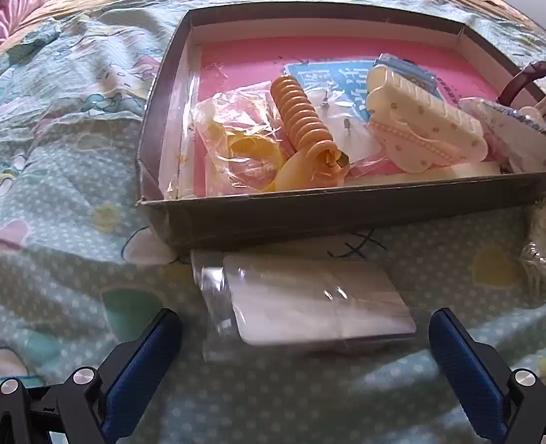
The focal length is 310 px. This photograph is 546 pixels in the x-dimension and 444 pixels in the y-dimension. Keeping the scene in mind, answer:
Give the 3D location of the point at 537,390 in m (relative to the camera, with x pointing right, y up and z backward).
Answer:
(0.068, -0.044, -0.048)

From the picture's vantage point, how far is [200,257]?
0.121m

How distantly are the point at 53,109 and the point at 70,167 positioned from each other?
0.327 ft

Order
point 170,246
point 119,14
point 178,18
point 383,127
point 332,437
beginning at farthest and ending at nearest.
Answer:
1. point 119,14
2. point 178,18
3. point 383,127
4. point 170,246
5. point 332,437

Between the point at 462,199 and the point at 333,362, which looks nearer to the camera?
the point at 333,362

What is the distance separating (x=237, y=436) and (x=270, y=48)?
272mm

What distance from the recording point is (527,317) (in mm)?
101

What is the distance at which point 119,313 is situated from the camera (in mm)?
106

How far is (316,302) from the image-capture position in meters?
0.104

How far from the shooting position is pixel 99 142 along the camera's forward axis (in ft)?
0.575

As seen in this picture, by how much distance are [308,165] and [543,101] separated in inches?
9.25

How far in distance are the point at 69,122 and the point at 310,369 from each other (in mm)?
231

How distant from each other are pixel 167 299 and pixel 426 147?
149mm

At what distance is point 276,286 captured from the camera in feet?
0.357

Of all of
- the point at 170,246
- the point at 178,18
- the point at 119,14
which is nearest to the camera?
the point at 170,246

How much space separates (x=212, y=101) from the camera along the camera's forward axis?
168 mm

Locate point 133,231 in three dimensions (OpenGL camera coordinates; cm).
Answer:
(-7.1, -0.5, -14.4)

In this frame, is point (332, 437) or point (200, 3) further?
point (200, 3)

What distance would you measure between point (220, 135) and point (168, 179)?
0.034 m

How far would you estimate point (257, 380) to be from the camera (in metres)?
0.094

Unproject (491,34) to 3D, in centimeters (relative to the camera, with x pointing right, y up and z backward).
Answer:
(33.6, 30.5, -32.5)

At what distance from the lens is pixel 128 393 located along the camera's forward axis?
0.070 meters

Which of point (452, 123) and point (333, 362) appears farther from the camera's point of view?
point (452, 123)
